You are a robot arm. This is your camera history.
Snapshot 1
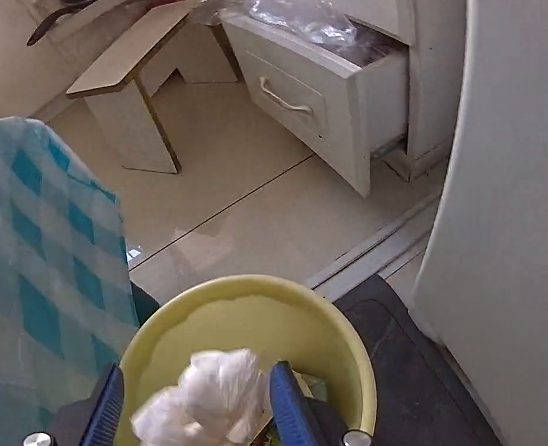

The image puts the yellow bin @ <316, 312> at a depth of 28.4 cm.
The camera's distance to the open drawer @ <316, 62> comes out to 41.7 cm.
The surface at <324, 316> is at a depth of 27.6 cm.
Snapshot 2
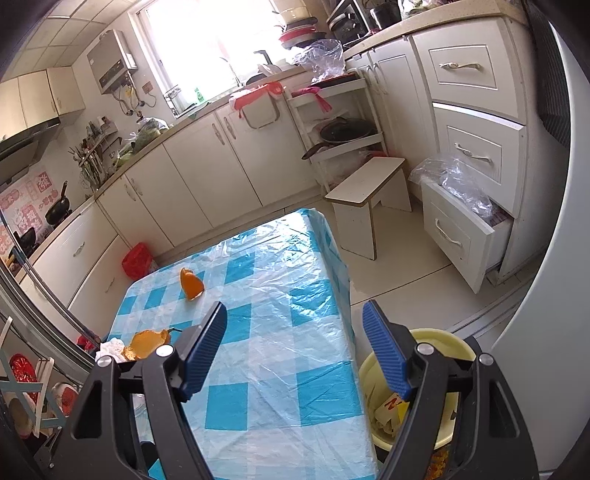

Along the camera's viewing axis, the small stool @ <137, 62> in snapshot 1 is 60.1 cm out.
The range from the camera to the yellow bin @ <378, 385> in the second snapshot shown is 39.5 cm.
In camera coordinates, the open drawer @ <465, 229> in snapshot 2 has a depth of 45.0 cm.
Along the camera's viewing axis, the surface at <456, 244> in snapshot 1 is 28.5 cm out.
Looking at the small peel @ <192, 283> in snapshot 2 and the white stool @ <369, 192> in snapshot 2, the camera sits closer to the small peel.
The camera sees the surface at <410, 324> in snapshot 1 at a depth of 49.7 cm.
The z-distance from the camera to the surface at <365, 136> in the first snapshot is 45.5 cm.
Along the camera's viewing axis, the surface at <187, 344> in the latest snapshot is 7.9 cm out.
